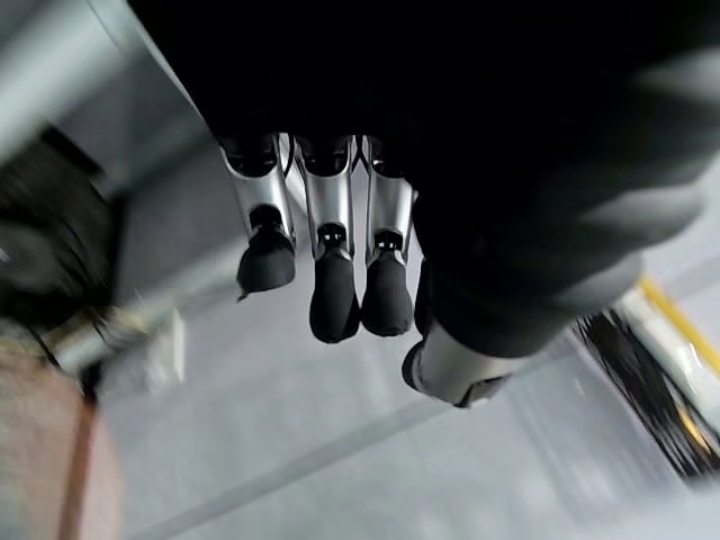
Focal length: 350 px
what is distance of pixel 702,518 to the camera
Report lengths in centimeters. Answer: I'd estimate 36.4 centimeters.
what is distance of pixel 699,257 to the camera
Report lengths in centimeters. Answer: I'd estimate 48.9 centimeters.
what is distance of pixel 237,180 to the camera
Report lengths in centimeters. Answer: I'd estimate 12.5 centimeters.
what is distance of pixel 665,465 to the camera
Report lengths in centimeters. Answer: I'd estimate 39.6 centimeters.
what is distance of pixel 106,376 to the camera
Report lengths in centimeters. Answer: I'd estimate 70.3 centimeters.
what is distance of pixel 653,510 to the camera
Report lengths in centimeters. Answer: I'd estimate 38.0 centimeters.
